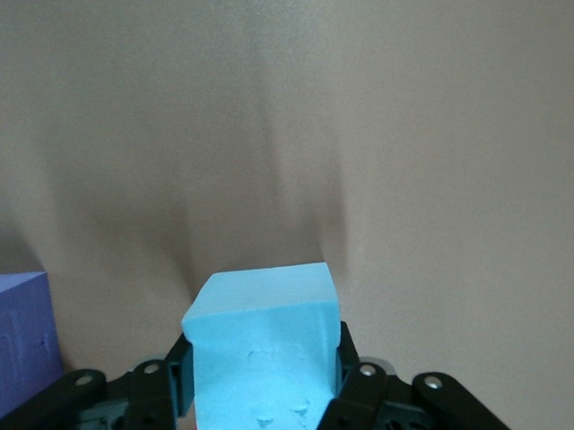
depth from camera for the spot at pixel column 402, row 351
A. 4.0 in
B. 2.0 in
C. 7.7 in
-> C
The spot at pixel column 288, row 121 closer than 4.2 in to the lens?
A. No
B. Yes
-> A
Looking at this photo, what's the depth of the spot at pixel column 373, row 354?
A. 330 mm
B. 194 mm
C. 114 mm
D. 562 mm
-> B
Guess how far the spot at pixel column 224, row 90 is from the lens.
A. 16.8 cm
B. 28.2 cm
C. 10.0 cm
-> A
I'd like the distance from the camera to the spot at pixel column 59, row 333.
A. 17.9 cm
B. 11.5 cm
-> A
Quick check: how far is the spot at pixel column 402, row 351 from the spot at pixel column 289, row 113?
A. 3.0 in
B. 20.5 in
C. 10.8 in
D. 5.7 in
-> D
